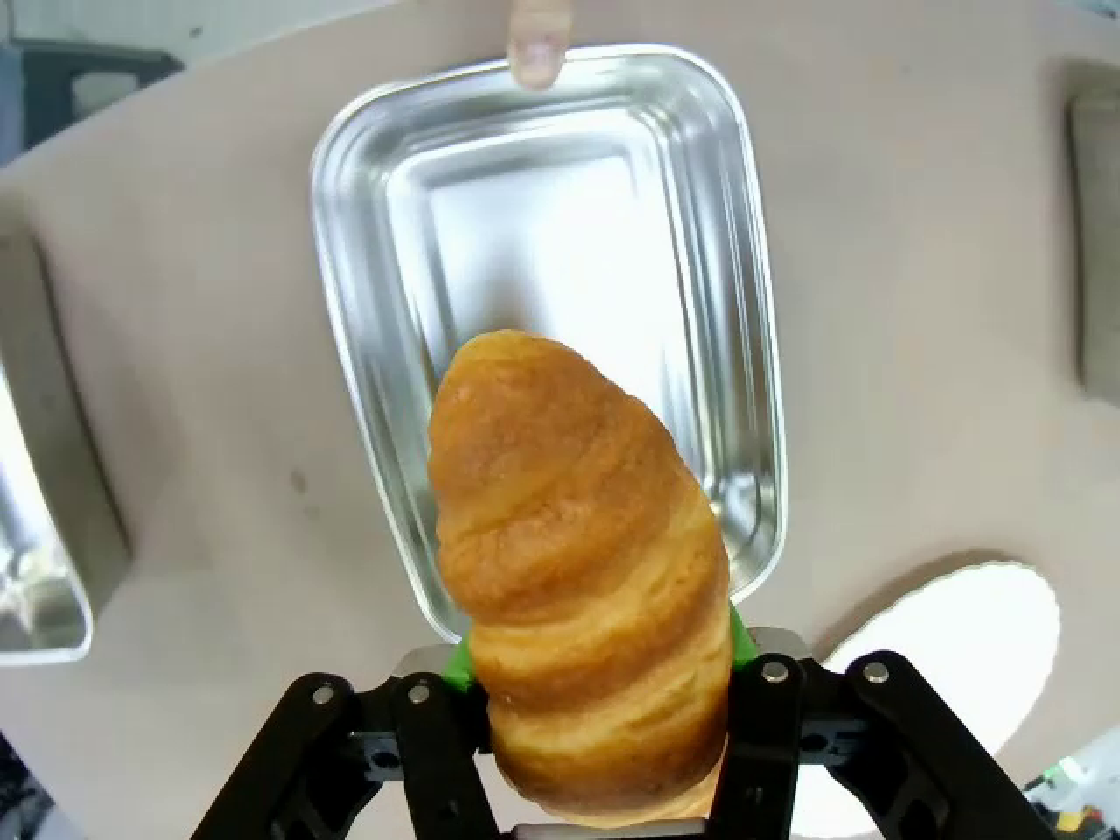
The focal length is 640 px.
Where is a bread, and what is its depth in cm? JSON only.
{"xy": [580, 576], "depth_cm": 9.5}
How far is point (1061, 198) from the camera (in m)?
0.233
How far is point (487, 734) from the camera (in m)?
0.109
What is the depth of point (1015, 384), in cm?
26.2
